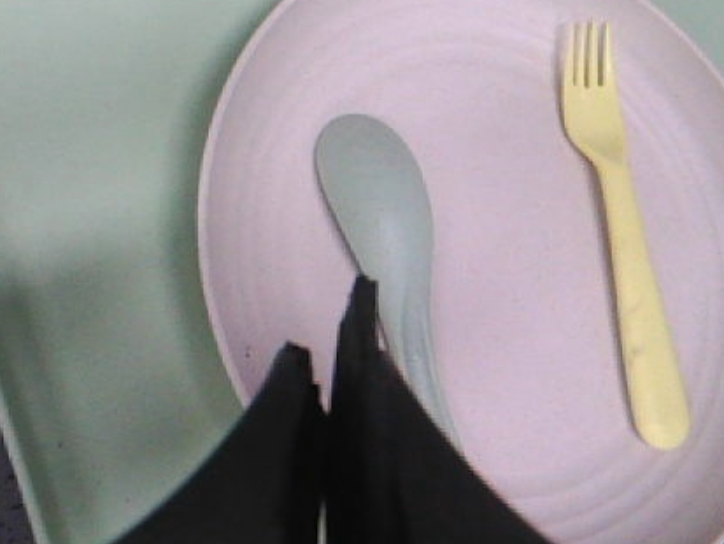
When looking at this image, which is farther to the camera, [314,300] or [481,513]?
[314,300]

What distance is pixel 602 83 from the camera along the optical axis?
13.20 inches

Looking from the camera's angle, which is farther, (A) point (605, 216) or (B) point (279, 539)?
(A) point (605, 216)

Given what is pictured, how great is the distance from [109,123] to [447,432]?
146mm

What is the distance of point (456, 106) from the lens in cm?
31.7

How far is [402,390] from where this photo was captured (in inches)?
4.16

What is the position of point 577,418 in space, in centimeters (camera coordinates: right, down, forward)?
(7.6, 5.1, 31.0)

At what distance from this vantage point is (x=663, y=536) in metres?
0.292

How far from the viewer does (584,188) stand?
33.3 cm

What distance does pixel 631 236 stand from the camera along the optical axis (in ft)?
1.062

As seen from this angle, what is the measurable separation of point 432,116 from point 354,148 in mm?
43

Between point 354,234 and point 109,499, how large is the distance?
106 mm

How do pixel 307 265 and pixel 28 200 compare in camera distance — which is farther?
pixel 307 265

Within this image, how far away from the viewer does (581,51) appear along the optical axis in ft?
1.092

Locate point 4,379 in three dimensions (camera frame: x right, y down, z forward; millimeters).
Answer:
(-97, 29, 235)

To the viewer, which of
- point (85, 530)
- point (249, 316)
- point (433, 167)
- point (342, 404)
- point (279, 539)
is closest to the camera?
point (279, 539)

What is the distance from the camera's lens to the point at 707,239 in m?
0.346

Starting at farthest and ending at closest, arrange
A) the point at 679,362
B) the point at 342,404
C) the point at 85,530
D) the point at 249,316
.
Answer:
the point at 679,362 → the point at 249,316 → the point at 85,530 → the point at 342,404

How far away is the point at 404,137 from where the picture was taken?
0.305 meters

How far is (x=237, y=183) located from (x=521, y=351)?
11.7cm

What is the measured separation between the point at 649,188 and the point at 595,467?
113mm

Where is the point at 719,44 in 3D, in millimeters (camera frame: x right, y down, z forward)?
(158, -101, 382)

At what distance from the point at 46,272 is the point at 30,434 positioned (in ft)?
0.150
